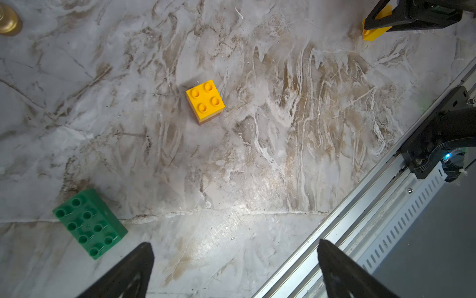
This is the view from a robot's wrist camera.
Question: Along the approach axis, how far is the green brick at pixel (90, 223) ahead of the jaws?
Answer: That'd be 6.3 cm.

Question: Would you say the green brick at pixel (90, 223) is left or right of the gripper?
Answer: left

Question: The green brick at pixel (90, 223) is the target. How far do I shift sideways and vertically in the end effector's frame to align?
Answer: Move 15.1 cm to the left and 5.0 cm down.

